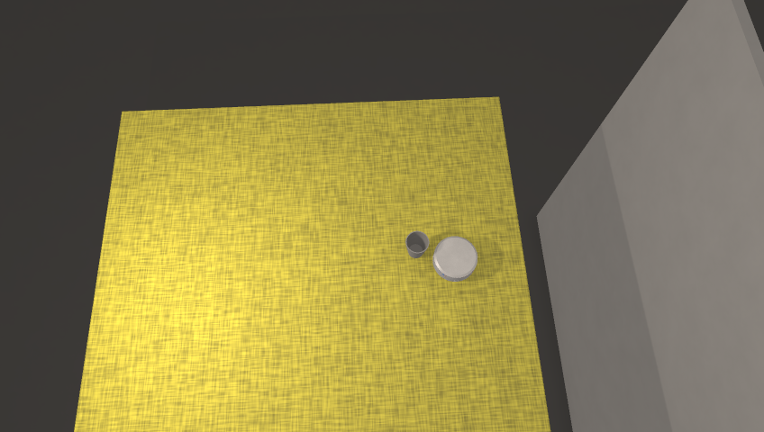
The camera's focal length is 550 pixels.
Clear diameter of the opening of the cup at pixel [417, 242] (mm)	42
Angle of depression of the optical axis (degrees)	68
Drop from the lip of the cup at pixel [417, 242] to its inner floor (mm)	51
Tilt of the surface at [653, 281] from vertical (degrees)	0
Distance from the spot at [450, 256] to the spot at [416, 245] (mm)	79
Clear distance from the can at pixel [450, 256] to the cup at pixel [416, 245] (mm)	17
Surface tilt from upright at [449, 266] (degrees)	89
